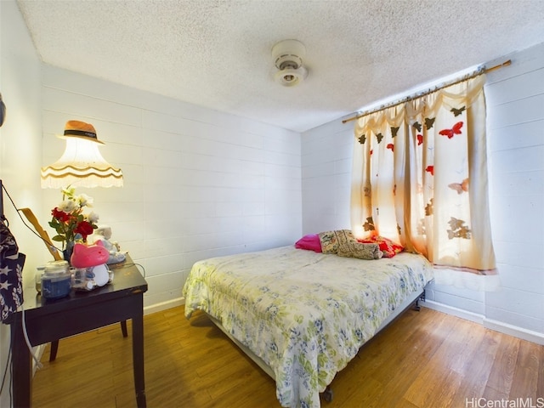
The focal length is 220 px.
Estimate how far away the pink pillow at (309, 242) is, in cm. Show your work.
Edges: (294, 244), (321, 244)
True span: about 32.4 cm
Apparent span = 321 - 294 = 27 px
Distance from the camera = focal length * true span / apparent span = 220 * 32.4 / 27 = 264.0 cm
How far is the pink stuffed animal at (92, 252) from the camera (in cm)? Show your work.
Edges: (70, 258), (109, 253)
True span: about 18.1 cm
Apparent span = sqrt((109 - 70)^2 + (258 - 253)^2) = 39 px
Distance from the camera = focal length * true span / apparent span = 220 * 18.1 / 39 = 102.1 cm
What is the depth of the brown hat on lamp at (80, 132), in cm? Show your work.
Edges: (62, 134), (103, 142)
True span: about 27.5 cm
Apparent span = sqrt((103 - 62)^2 + (142 - 134)^2) = 42 px
Distance from the camera = focal length * true span / apparent span = 220 * 27.5 / 42 = 144.0 cm
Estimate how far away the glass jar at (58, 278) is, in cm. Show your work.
Edges: (56, 261), (56, 299)
True span: about 16.6 cm
Apparent span = 299 - 261 = 38 px
Distance from the camera = focal length * true span / apparent span = 220 * 16.6 / 38 = 96.1 cm
